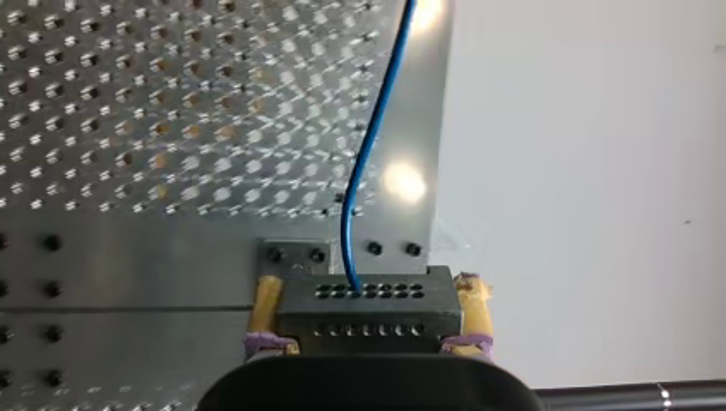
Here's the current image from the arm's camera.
Do you think the perforated table near column 129, row 101 or the spot at pixel column 663, row 350 is closer to the camera? Answer: the perforated table near column 129, row 101
Distance of the perforated table near column 129, row 101 relative to the spot at pixel column 665, row 36 (cm)? Answer: 41.5 cm
Can you estimate how far the spot at pixel column 40, row 163 is from the spot at pixel column 562, row 358 (cm)? Answer: 43.5 cm
Camera distance of the spot at pixel column 562, row 358 (cm)? Answer: 46.2 cm
what depth is the spot at pixel column 156, row 281 at
Answer in cm. Answer: 35.2 cm
